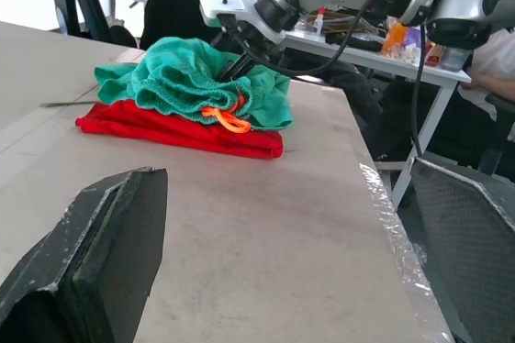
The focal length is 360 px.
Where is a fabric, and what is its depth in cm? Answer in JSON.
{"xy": [120, 119], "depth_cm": 39.7}
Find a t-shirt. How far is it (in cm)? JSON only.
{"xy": [510, 60], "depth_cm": 134.6}
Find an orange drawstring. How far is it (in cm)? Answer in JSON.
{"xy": [230, 122], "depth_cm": 39.3}
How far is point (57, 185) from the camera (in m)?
0.30
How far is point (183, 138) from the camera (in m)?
0.39
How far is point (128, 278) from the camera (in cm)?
7.0
